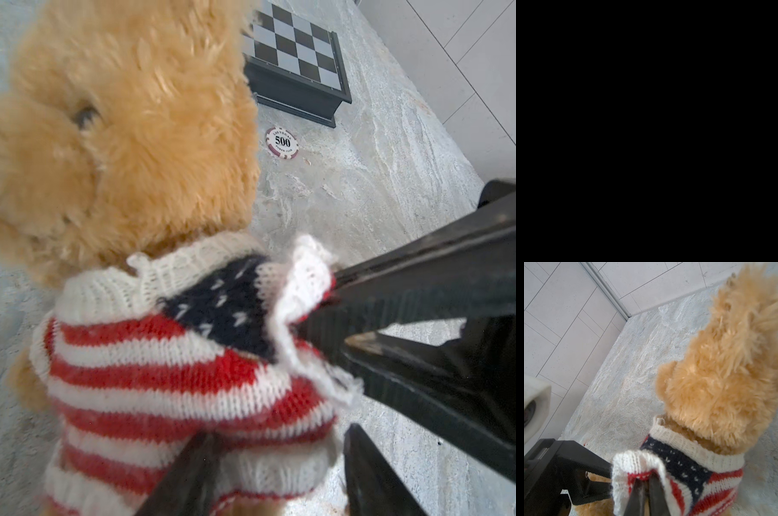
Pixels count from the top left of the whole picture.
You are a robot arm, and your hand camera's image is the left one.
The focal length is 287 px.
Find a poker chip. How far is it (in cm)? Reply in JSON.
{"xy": [282, 142], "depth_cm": 33.2}
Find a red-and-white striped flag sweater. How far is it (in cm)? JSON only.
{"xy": [157, 358], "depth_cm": 8.6}
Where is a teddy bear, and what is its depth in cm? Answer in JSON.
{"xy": [112, 134], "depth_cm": 8.9}
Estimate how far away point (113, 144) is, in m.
0.089
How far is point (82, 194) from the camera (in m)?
0.090
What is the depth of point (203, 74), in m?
0.096
